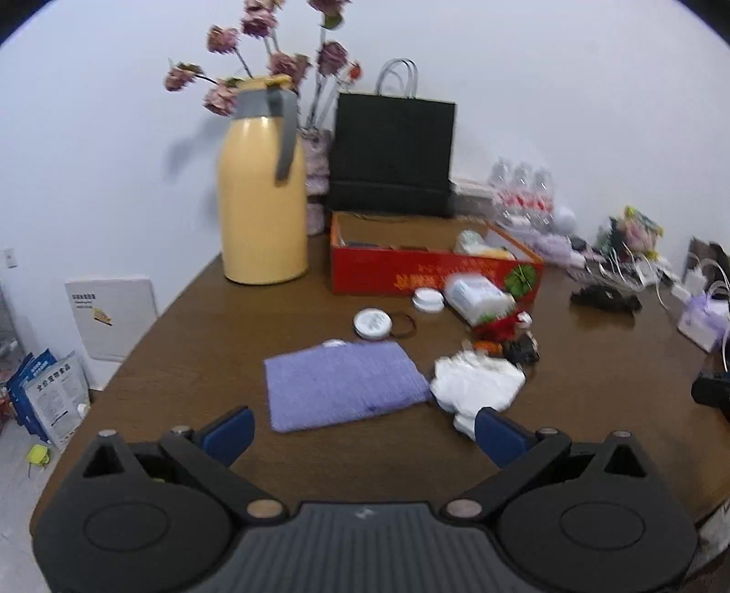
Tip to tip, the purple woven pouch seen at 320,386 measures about 14.0 cm.
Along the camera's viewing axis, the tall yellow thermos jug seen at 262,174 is 40.7 cm out.
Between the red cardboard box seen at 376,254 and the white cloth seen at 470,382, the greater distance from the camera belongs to the red cardboard box.
